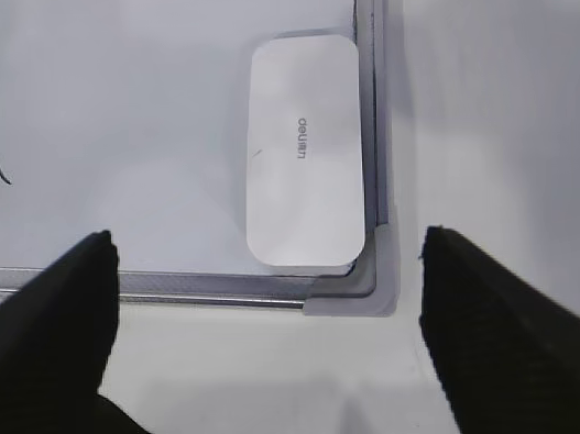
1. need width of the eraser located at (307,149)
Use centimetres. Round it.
7 centimetres.
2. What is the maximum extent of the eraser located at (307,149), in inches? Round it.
6 inches.
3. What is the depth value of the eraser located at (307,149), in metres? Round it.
0.32 metres.
